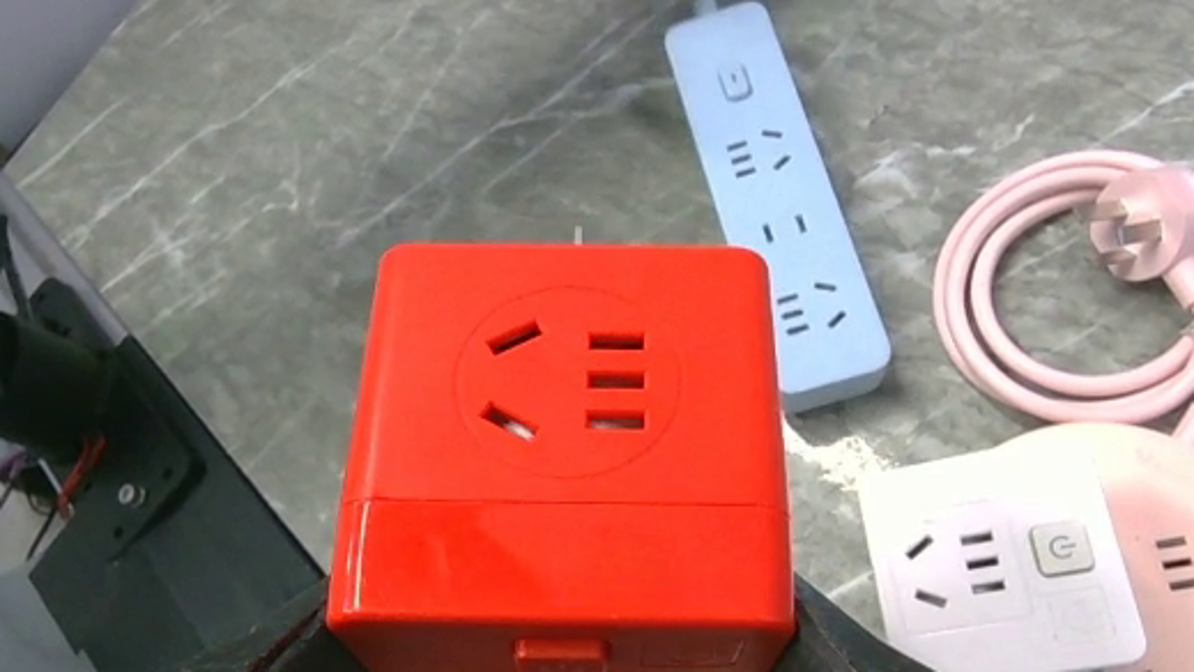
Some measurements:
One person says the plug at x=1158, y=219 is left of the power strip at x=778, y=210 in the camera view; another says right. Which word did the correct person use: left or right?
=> Right.
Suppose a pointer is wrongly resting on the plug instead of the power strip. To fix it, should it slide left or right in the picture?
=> Left.
